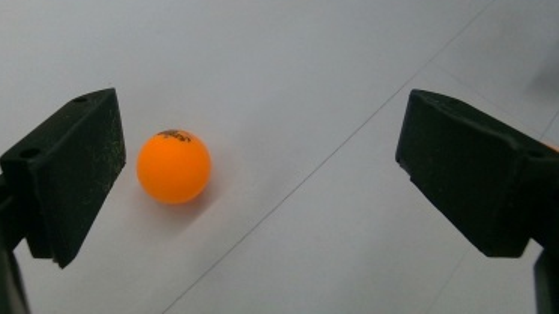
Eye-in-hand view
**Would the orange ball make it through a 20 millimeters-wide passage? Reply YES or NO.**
NO.

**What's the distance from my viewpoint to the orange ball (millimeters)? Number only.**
161

